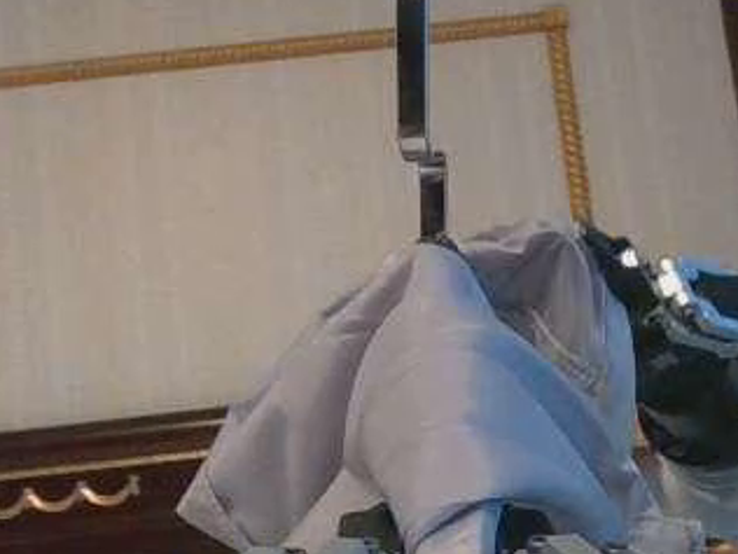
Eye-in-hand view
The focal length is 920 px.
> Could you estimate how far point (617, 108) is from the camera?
I'd say 80.6 inches.
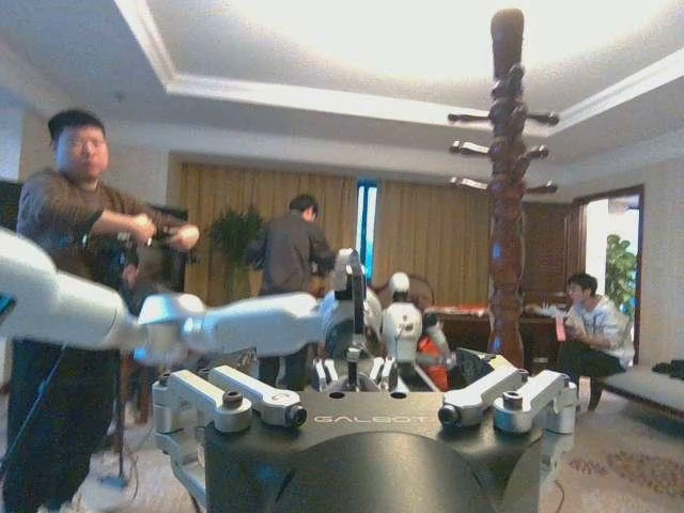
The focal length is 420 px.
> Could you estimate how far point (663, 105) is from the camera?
I'd say 123.7 inches.
